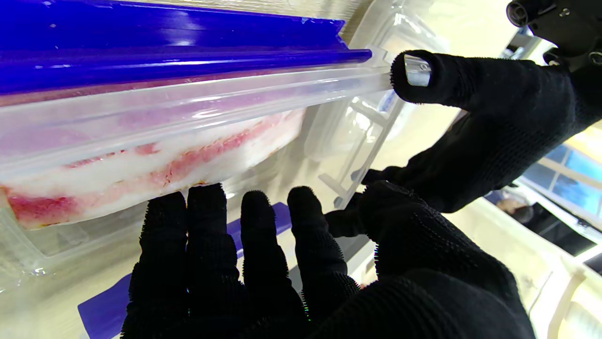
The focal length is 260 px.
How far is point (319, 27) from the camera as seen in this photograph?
0.135 metres

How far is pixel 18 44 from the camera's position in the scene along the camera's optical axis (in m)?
0.071

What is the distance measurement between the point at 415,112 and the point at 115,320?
44.0 cm

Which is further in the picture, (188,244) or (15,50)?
(188,244)

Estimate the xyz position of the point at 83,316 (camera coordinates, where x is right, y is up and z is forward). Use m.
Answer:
(-0.111, -0.077, 0.135)

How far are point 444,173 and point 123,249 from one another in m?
0.206

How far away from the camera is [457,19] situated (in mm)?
301

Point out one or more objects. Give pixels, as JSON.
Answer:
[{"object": "bacon slices", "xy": [155, 170]}]

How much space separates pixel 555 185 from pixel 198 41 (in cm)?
160.9

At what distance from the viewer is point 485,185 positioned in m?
0.137

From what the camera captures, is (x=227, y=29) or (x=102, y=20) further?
(x=227, y=29)

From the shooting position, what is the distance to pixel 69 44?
72 millimetres

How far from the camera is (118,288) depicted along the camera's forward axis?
14.9 cm

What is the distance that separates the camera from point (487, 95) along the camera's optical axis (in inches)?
4.45

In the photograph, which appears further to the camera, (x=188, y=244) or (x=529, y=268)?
(x=529, y=268)

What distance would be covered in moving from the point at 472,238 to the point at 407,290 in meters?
0.823

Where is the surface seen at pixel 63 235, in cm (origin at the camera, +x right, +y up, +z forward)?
(-11.9, -3.3, 13.3)

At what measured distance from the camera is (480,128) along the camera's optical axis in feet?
0.421
